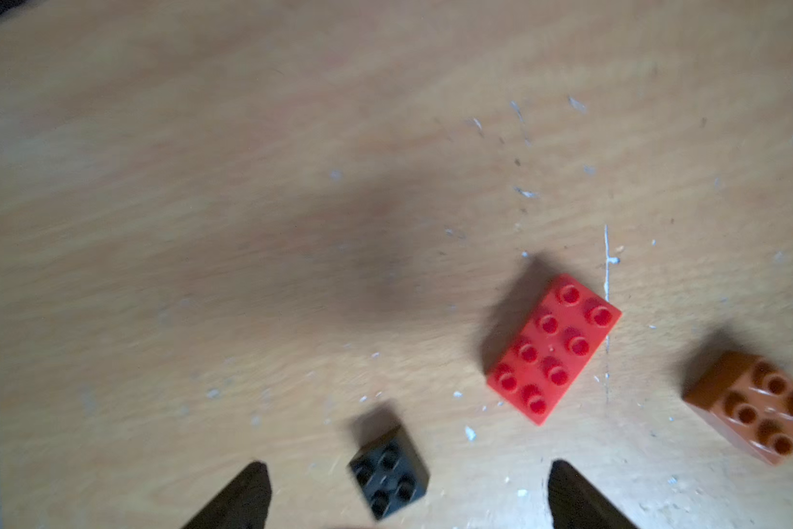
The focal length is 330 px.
If the gripper were directly over the orange-brown brick at pixel <748, 399> but should be over the long red studded plastic brick at pixel <571, 322>, which way should it shift to correct the error, right or left?
Left
If you removed whichever of the long red studded plastic brick at pixel <571, 322> or the orange-brown brick at pixel <748, 399> is further right in the image, which would remain?
The long red studded plastic brick
